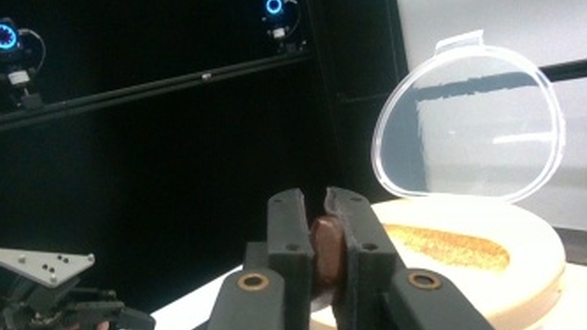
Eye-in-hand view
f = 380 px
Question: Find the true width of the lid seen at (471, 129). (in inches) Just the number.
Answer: 6.2

